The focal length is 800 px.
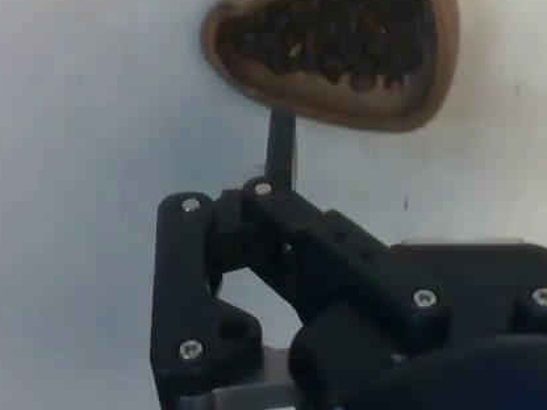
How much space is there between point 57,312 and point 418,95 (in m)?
0.23

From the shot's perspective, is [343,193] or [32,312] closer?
[343,193]

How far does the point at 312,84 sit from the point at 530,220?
116mm

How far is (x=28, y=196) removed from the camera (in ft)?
1.27

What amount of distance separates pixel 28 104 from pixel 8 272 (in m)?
0.10

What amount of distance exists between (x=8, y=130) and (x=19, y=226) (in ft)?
0.17

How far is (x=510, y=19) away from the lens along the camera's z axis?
30.2 centimetres

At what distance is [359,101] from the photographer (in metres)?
0.32

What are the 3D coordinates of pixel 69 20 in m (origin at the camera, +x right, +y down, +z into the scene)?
(-0.081, -0.074, 0.332)

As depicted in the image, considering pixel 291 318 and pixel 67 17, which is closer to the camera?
pixel 67 17

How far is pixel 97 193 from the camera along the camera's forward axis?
1.244 feet

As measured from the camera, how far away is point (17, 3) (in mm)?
332

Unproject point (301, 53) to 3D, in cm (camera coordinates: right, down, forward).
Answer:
(1.1, -6.0, 31.7)

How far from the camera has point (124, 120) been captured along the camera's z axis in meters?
0.35

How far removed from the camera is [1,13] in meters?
0.34

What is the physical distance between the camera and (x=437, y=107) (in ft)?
1.02

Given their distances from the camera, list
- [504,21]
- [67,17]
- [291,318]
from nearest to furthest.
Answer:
1. [504,21]
2. [67,17]
3. [291,318]

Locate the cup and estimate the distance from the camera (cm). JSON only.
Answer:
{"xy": [334, 28], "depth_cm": 30.9}
